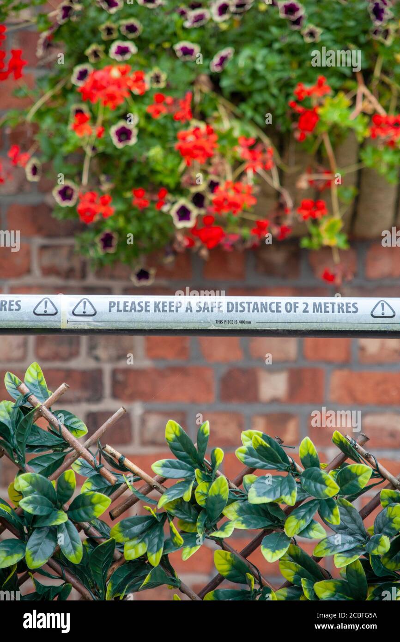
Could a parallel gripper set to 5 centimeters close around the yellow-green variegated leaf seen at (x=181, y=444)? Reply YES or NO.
YES.
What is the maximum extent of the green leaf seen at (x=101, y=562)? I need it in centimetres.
6.4
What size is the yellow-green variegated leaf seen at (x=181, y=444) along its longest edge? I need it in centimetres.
6.1
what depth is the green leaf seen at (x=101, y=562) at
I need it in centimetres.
108.5
